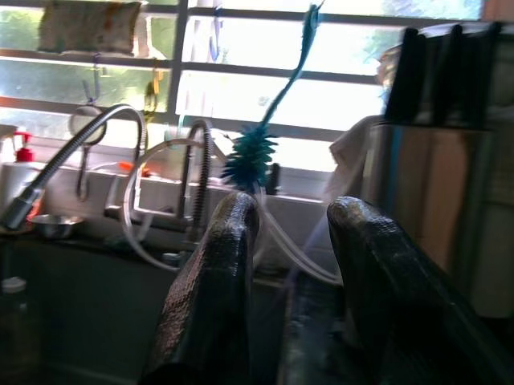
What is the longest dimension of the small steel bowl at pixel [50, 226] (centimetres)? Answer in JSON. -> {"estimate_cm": 7.5}
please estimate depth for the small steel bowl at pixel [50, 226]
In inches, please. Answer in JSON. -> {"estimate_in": 22.5}
